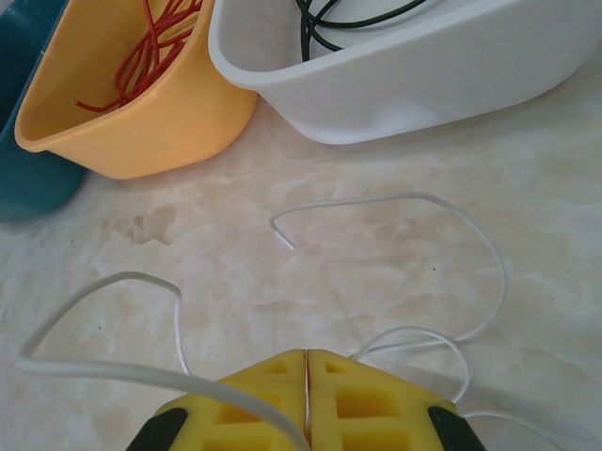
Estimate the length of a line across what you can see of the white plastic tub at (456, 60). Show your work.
Real span: about 13.5 cm
Opposite edges: (220, 71), (573, 71)
Span in the image = 573 - 220 = 353 px
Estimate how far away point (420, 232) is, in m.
0.15
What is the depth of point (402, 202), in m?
0.16
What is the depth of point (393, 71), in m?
0.12
